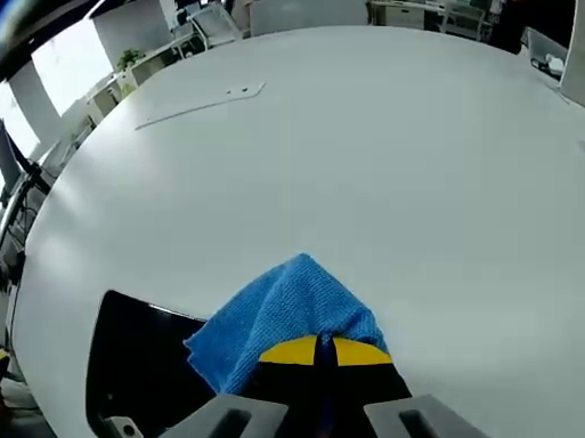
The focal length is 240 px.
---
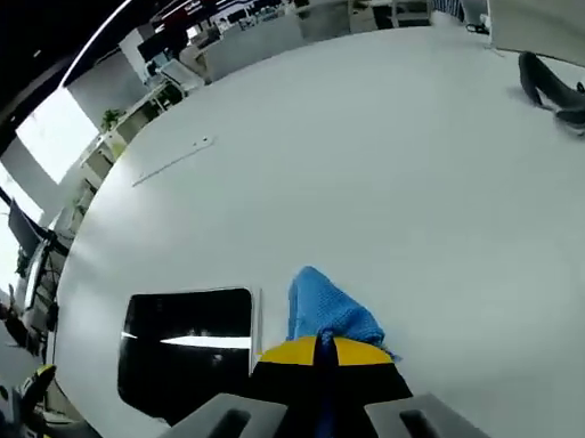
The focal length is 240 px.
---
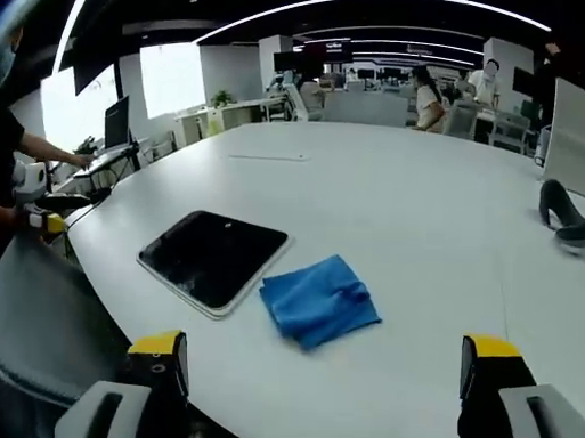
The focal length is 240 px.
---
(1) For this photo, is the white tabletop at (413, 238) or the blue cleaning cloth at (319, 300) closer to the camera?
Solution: The blue cleaning cloth
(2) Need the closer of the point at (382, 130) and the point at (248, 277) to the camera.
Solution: The point at (248, 277)
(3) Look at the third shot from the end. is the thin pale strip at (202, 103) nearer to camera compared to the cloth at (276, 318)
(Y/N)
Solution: N
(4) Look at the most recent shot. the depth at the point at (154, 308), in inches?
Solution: 10.1 in
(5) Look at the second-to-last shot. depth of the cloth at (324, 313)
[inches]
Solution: 4.2 in
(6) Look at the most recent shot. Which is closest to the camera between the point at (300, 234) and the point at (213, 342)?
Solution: The point at (213, 342)
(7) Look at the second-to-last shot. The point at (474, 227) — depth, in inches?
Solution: 6.7 in
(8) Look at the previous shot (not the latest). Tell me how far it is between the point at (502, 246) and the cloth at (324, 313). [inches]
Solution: 6.8 in
